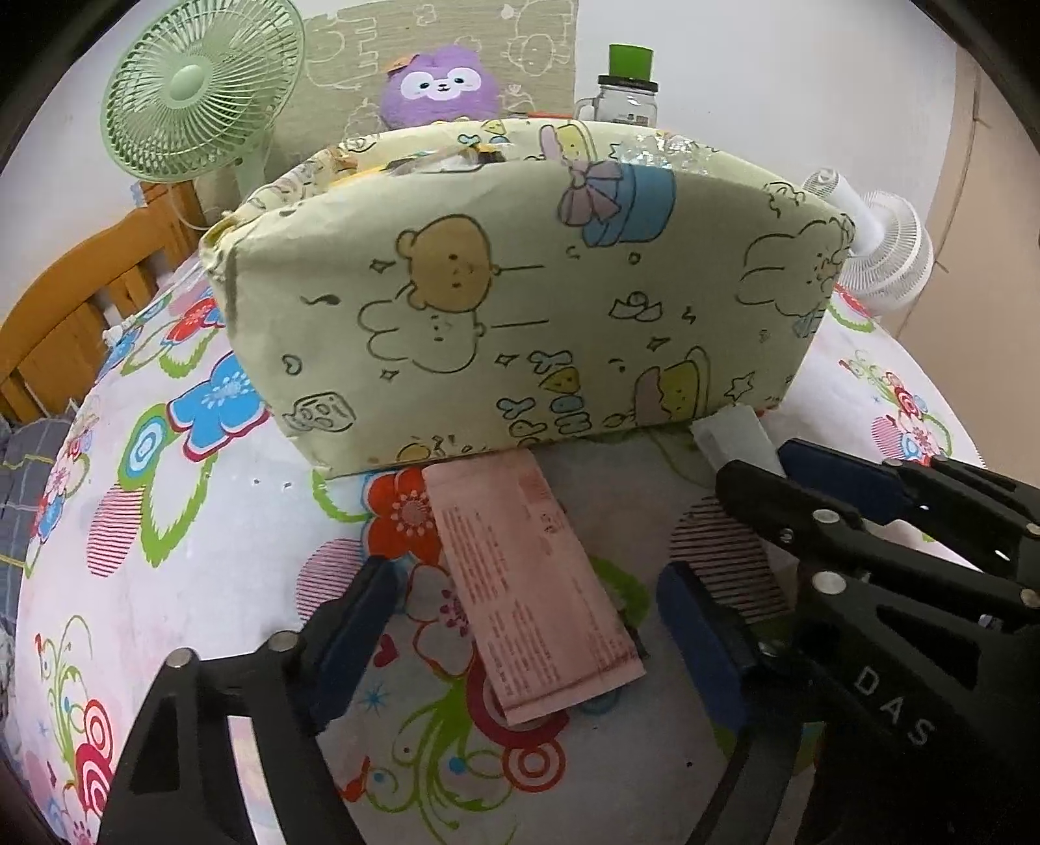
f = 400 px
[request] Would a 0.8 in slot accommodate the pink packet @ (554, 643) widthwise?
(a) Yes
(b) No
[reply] (b)
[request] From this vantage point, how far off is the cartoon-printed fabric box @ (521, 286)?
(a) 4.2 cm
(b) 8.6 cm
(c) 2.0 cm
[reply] (b)
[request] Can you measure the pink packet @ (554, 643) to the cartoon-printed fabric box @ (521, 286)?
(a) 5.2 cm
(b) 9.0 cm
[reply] (b)
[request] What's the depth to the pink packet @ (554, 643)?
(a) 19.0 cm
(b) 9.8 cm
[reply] (b)
